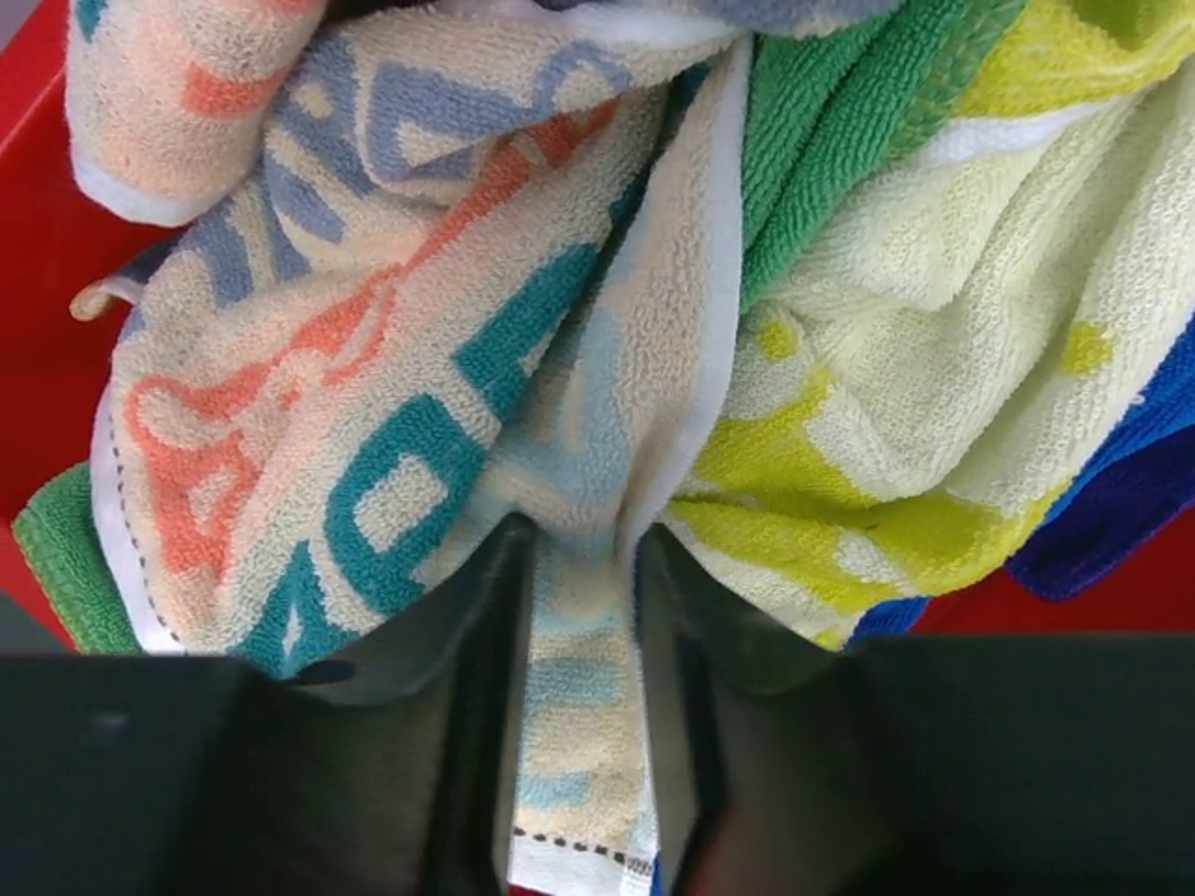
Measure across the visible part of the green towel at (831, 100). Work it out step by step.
Physical size ≈ 2.4 cm
Edge pixels: (772, 37), (889, 161)
Size in pixels = √((889 - 772)² + (161 - 37)²) = 170 px
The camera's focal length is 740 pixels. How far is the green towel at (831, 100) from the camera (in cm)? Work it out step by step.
Distance = focal length · physical size / size in pixels = 740 · 2.4 / 170 = 10.4 cm
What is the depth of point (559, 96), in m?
0.114
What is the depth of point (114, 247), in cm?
19.7
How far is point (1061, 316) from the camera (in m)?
0.125
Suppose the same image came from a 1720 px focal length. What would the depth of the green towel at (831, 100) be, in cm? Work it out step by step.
Distance = focal length · physical size / size in pixels = 1720 · 2.4 / 170 = 24.3 cm
